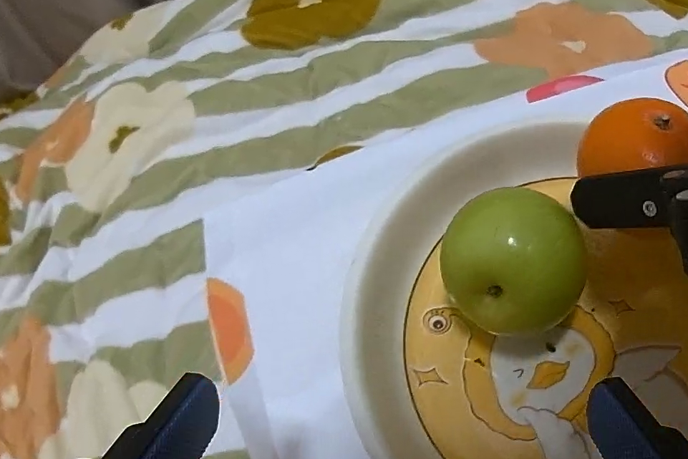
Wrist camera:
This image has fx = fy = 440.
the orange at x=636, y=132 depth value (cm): 13.5
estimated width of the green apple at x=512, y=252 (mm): 51
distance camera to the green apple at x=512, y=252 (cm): 13.8
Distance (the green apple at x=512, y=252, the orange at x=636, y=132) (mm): 62
